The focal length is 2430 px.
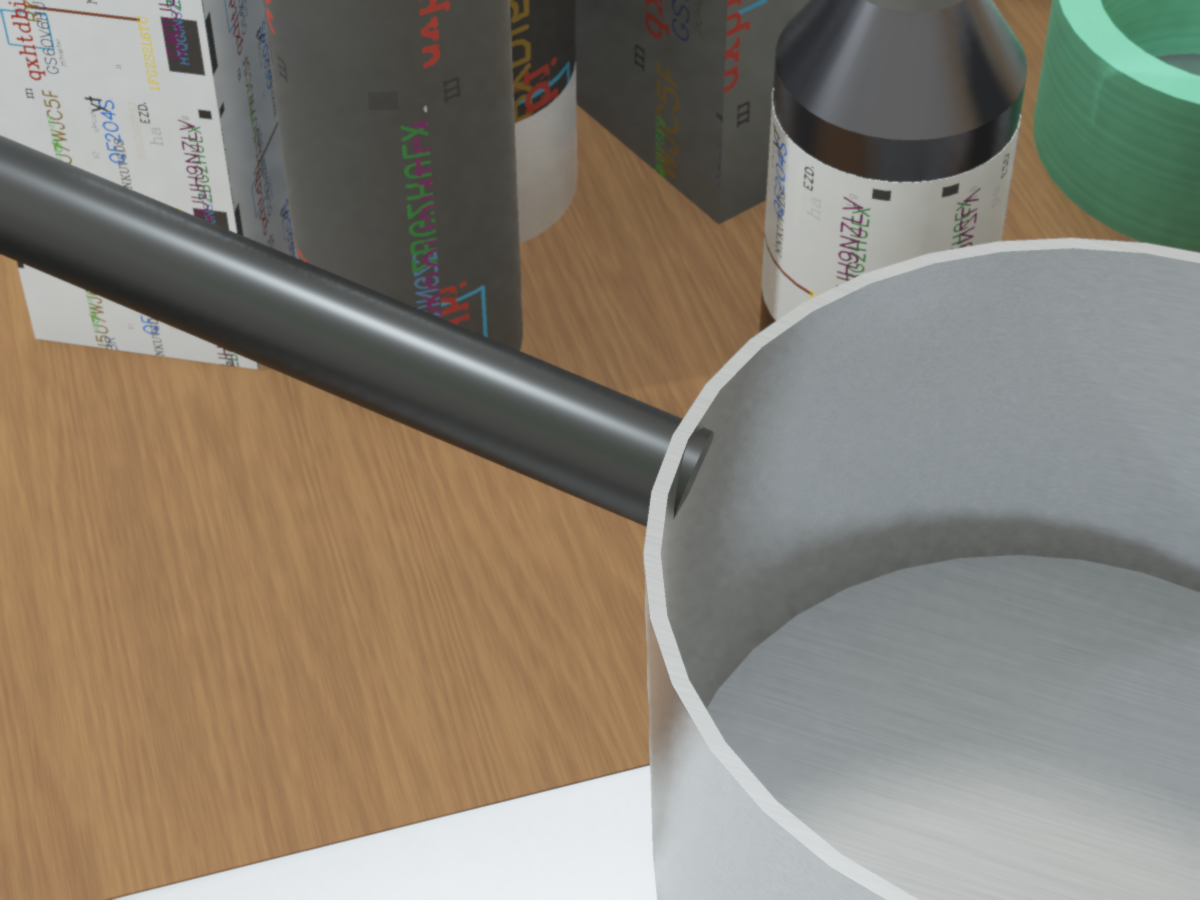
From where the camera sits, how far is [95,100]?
543 millimetres

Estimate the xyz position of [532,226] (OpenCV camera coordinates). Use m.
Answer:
(-0.017, -0.058, 0.628)

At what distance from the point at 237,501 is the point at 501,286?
0.080 m

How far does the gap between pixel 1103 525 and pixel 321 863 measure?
187 mm

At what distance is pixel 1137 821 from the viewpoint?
1.642ft

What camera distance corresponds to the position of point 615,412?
1.485ft

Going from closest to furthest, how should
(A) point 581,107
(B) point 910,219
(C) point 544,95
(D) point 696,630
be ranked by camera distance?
(D) point 696,630 < (B) point 910,219 < (C) point 544,95 < (A) point 581,107

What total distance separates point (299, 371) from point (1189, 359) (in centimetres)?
18.3

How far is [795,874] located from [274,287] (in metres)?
0.150

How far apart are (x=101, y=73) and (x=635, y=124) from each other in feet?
0.529

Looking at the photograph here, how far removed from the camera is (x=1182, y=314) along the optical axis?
0.493 m

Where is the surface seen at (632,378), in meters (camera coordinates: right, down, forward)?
(0.008, -0.018, 0.595)

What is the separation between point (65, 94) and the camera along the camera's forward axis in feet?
1.783

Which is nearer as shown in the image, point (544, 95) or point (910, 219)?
point (910, 219)

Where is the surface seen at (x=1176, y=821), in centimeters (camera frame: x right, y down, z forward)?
(11.9, 7.7, 50.1)

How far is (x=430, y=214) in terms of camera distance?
0.537 metres

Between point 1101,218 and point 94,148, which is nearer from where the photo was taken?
point 94,148

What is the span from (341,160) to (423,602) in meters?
0.101

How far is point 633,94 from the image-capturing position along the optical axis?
63.8cm

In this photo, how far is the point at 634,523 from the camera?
56.3cm

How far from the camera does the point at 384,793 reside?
511 millimetres

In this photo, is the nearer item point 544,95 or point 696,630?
point 696,630

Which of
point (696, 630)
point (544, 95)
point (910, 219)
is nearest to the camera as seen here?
point (696, 630)
